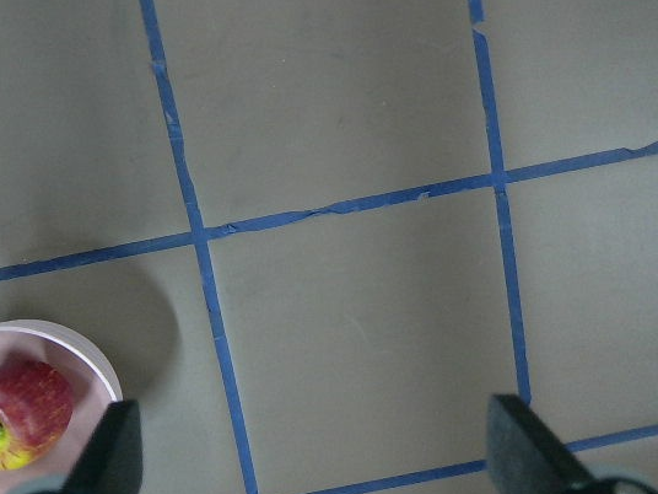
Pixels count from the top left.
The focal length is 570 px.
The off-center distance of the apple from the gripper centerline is 0.184 m to the left.
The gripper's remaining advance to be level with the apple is 0.216 m.
